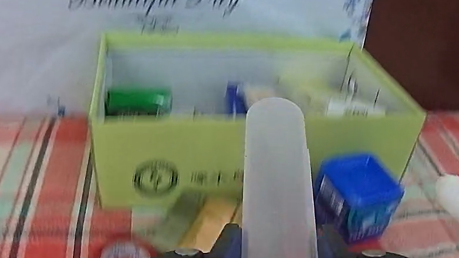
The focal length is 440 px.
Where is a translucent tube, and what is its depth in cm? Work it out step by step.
Pixel: (272, 190)
Edge pixels: (242, 226), (315, 226)
Span in the image = 315 - 242 = 73 px
Real span ≈ 2.5 cm
Distance from the camera = focal length × real span / span in the image = 440 × 2.5 / 73 = 15.1 cm
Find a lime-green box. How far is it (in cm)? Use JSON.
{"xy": [193, 147], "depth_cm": 31.4}
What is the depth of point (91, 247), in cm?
29.3
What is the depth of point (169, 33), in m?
0.423
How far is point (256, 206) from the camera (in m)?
0.156
